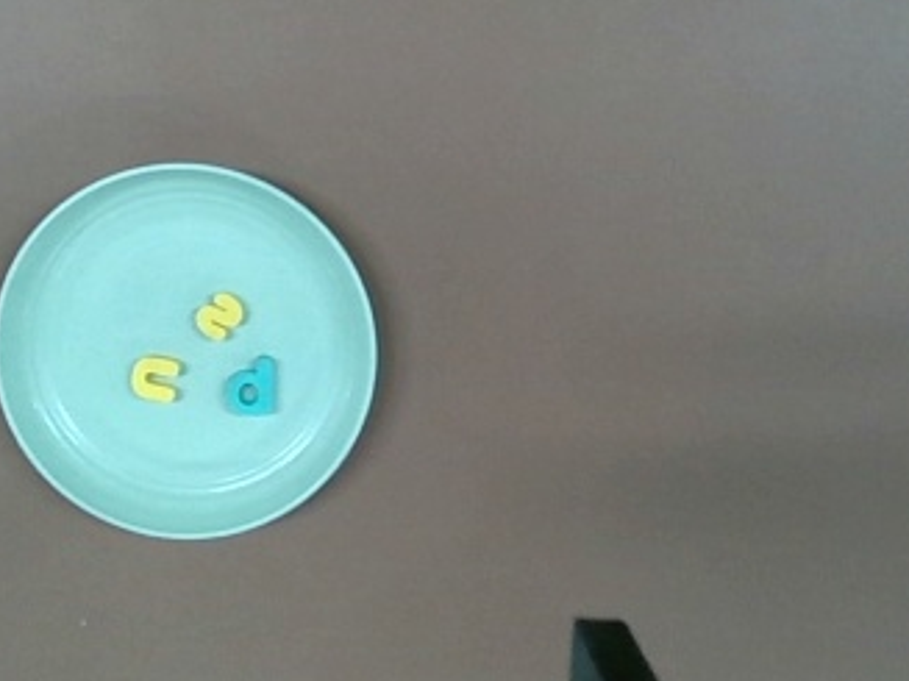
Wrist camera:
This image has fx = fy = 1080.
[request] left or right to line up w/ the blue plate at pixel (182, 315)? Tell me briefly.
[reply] Looks like left.
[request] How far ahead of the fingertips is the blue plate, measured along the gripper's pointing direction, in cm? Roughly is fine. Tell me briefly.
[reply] I'd say 41 cm.
